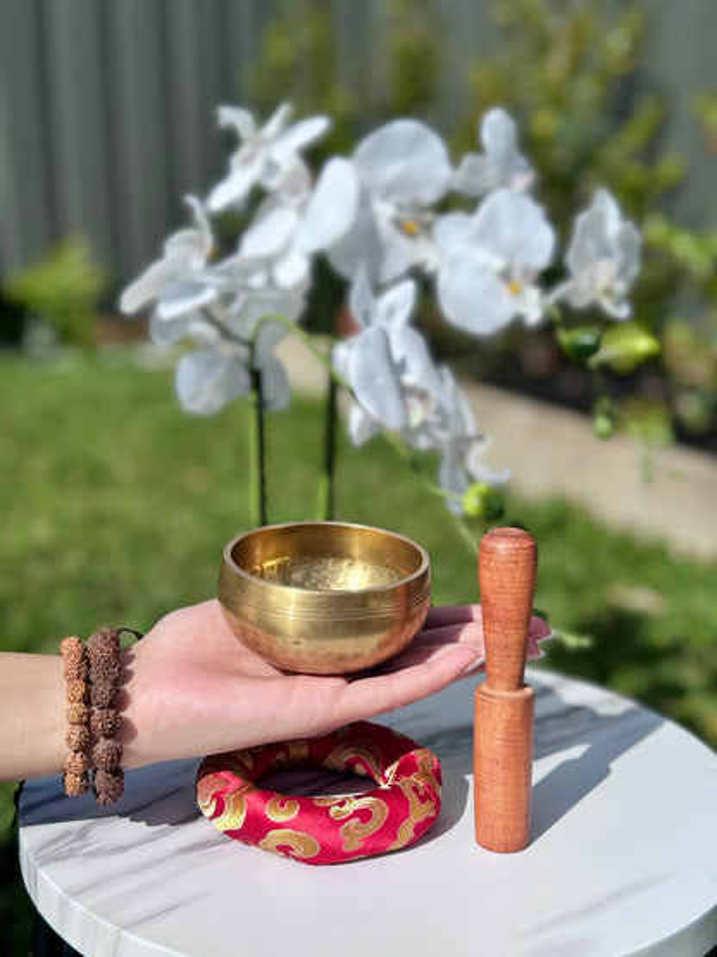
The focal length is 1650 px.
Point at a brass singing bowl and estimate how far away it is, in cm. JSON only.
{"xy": [324, 594], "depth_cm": 68.7}
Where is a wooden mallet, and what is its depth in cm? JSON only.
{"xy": [505, 694], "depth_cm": 70.5}
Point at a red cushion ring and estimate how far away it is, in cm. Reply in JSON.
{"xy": [326, 814], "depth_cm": 70.6}
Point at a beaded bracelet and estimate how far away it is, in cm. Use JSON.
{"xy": [93, 714], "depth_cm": 72.0}
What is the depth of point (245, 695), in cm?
70.7
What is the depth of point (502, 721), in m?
0.704
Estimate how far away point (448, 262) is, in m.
0.810
